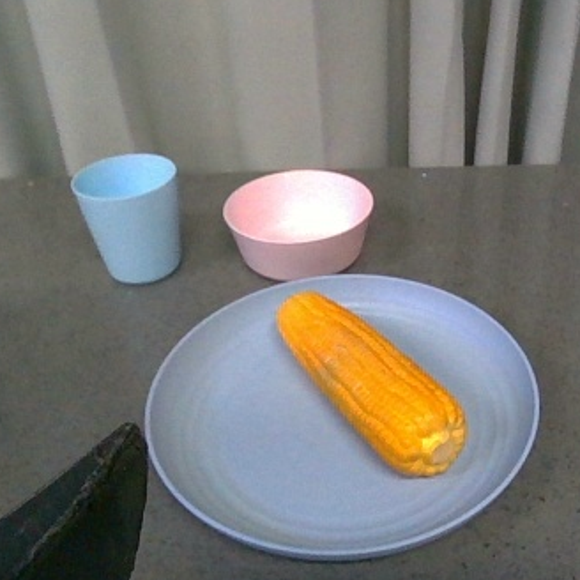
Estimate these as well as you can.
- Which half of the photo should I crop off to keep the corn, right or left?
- Left
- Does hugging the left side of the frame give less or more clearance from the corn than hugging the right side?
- More
